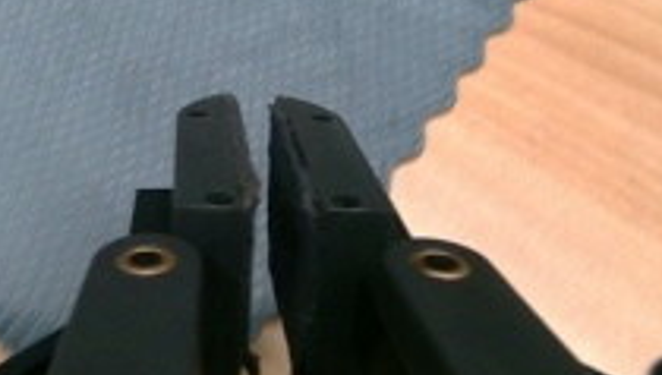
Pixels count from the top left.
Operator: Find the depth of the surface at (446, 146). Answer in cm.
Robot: Roughly 14.6 centimeters
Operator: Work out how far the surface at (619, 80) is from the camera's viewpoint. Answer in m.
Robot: Roughly 0.160 meters
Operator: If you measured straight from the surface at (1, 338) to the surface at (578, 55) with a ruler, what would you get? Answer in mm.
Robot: Roughly 133 millimeters
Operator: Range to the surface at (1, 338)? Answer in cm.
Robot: Roughly 11.4 centimeters
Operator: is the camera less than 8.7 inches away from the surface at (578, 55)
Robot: Yes
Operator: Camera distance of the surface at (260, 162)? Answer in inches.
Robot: Roughly 4.9 inches
